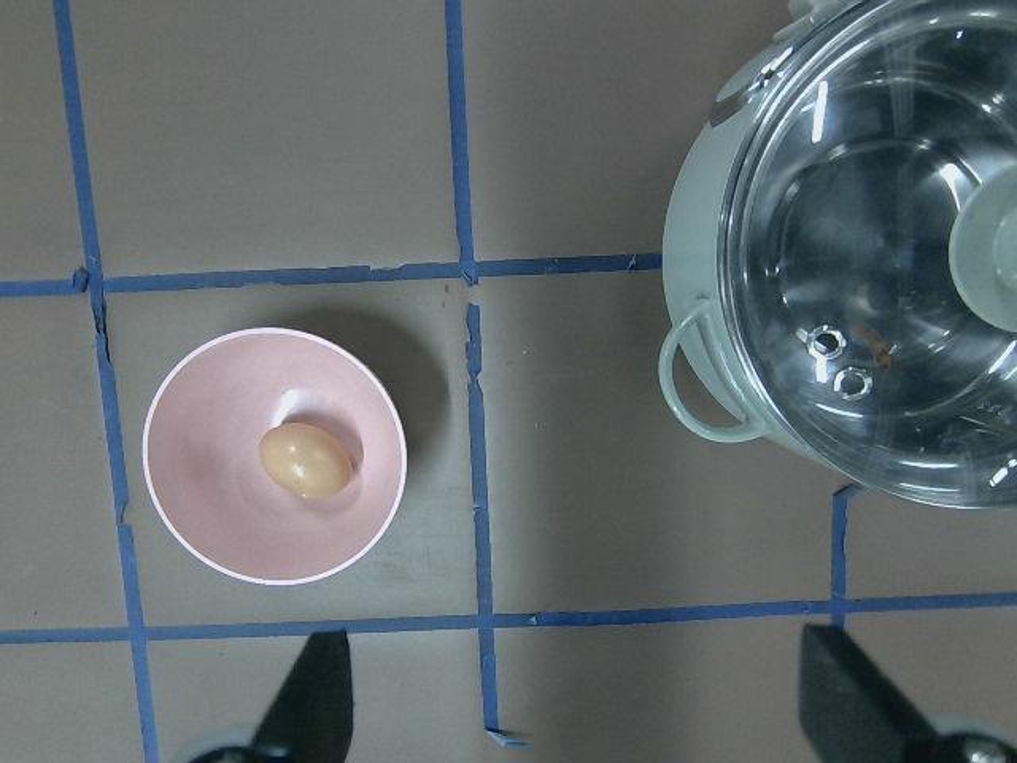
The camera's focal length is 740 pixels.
With the camera held level facing north, which way from centre lies the egg seen at (305,460), east or west?
west

Scanning the photo from its left edge to its right, does the centre come before or after the egg seen at (305,460)?
after

